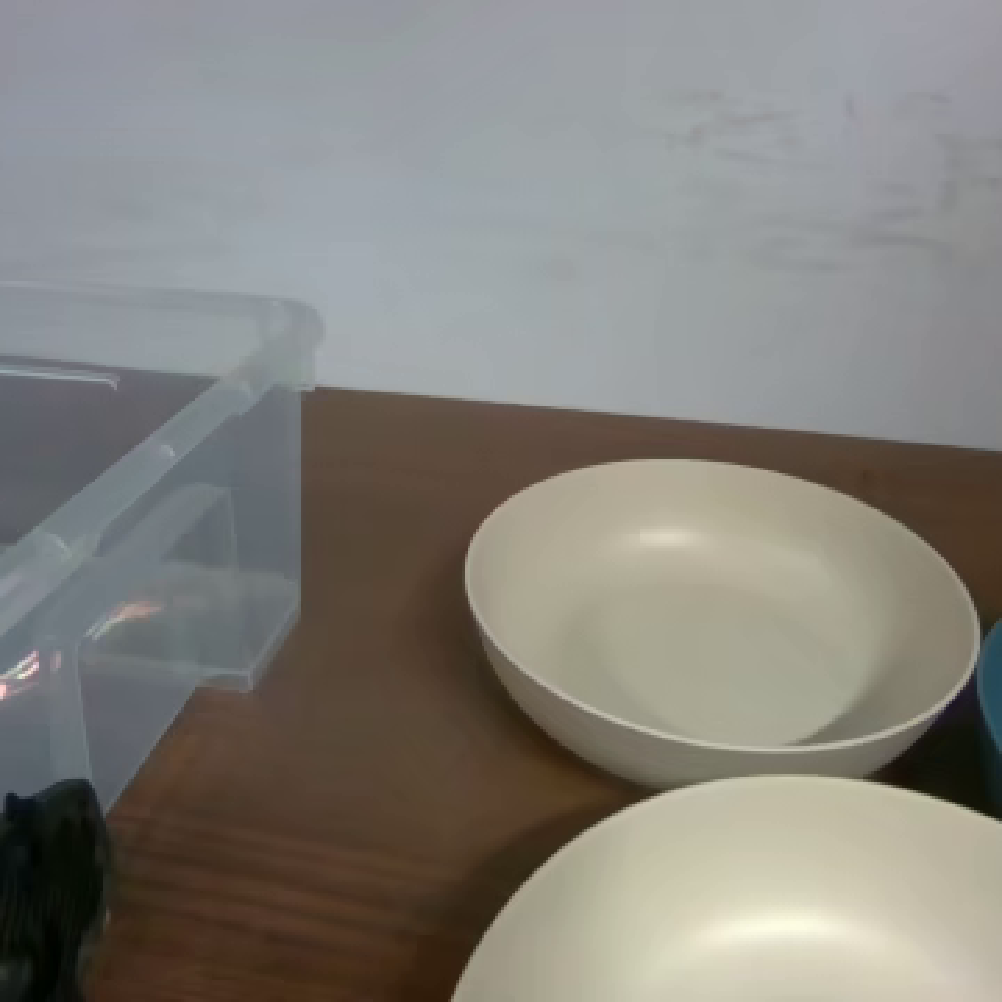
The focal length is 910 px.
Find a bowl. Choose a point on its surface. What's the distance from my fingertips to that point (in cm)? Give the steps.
Where the fingertips would meet: at (541, 829), depth: about 9.5 cm
Bowl: at (727, 624), depth: about 41.2 cm
Forward = object depth - fingertip depth = 41.2 - 9.5 = 31.7 cm
Right of the fingertips: about 8.4 cm
Down from the fingertips: about 2.3 cm
Distance = sqrt(forward^2 + right^2 + down^2) = sqrt(31.7^2 + 8.4^2 + 2.3^2) = 32.9 cm
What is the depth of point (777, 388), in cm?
60.3
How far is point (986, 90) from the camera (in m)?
0.506
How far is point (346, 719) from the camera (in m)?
0.351
